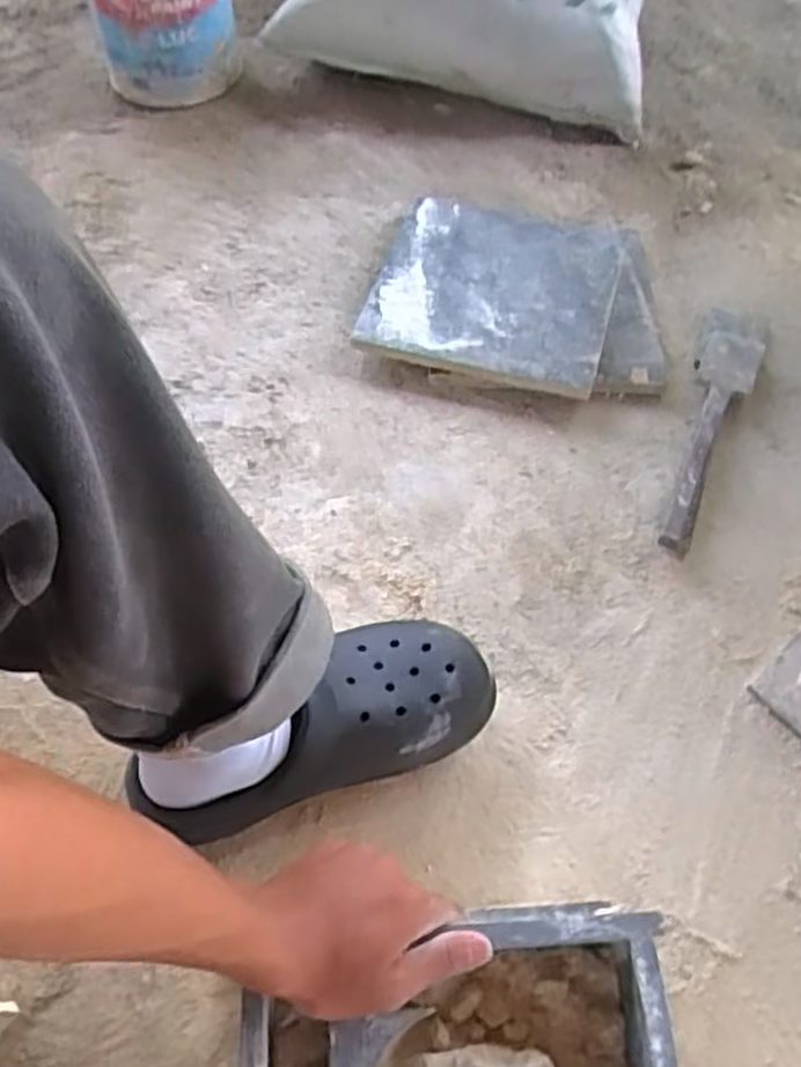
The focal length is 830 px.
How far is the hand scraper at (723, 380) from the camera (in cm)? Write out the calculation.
Edge pixels: (739, 314), (678, 556)
Actual span ≈ 24.8 cm
Span in pixels = √((739 − 678)² + (556 − 314)²) = 250 px
Distance = focal length × actual span / span in pixels = 830 × 24.8 / 250 = 82.3 cm
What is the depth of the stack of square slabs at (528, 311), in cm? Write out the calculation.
Edge pixels: (359, 313), (667, 366)
Actual span ≈ 34.3 cm
Span in pixels = √((667 − 359)² + (366 − 313)²) = 313 px
Distance = focal length × actual span / span in pixels = 830 × 34.3 / 313 = 91.0 cm
